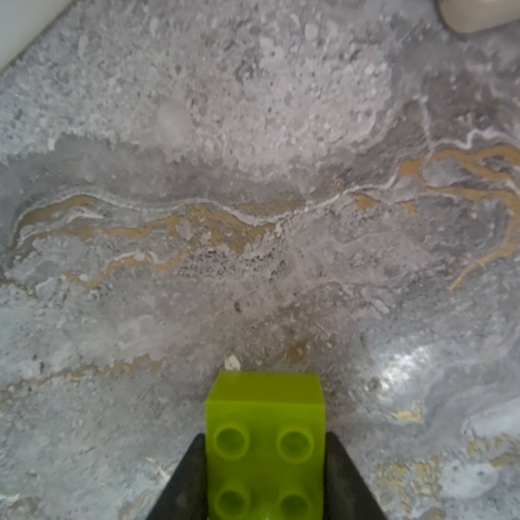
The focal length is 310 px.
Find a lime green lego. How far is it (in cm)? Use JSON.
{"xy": [265, 411], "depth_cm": 7.9}
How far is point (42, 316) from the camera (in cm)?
10.4
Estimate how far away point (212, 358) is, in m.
0.100
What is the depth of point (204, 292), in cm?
9.8
